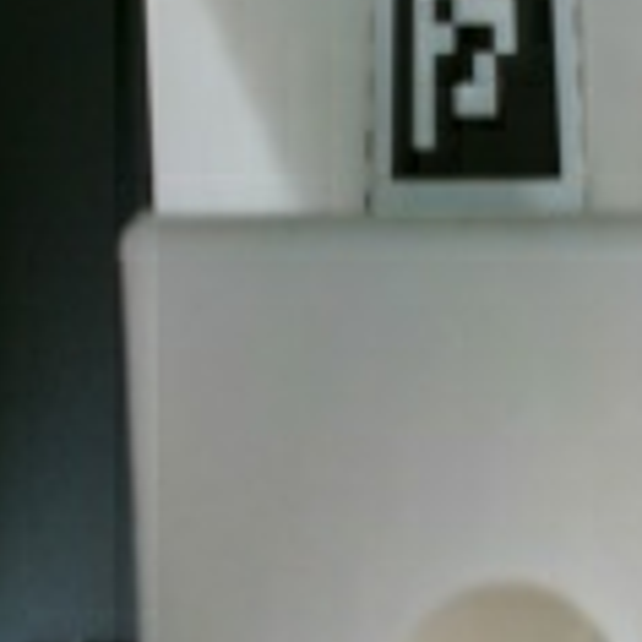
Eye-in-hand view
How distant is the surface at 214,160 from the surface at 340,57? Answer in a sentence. It's about 16 mm.
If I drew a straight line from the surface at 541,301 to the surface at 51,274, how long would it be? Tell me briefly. Best guess: 90 mm.
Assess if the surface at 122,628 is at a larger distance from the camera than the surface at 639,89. yes
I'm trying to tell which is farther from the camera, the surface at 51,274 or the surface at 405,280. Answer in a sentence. The more distant is the surface at 51,274.
